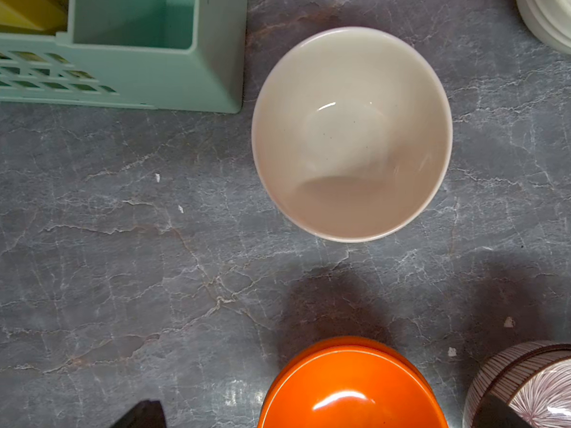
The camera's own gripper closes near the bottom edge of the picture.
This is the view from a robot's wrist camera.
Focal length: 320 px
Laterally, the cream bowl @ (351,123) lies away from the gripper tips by 2.5cm right.
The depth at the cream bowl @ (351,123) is 23.6cm.
